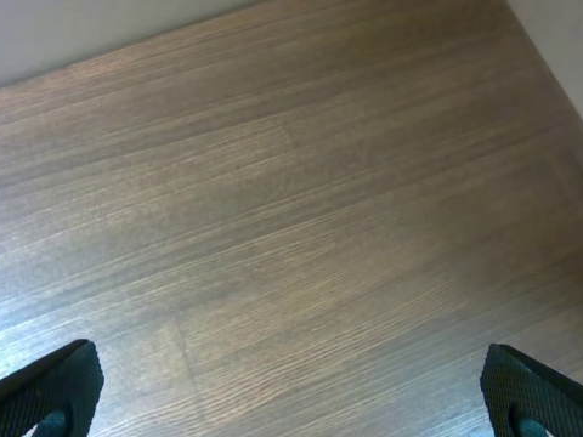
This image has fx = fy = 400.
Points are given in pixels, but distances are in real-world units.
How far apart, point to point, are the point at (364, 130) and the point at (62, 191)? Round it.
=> Around 12 inches, point to point.
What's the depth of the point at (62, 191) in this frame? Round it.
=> The depth is 15 inches.
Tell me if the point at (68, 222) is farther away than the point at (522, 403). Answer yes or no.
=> yes
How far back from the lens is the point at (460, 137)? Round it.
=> Looks like 17 inches.
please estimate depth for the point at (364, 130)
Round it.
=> It's 16 inches away.
